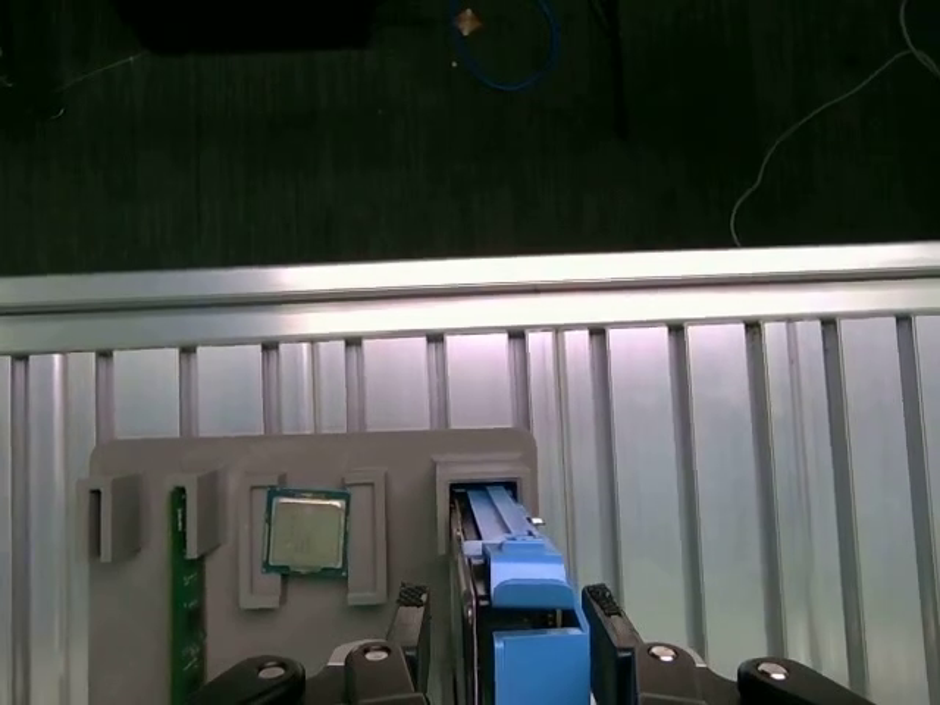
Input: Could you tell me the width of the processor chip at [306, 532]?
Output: Approximately 3.6 cm.
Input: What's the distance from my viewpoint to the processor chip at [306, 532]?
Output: Close to 25.7 cm.
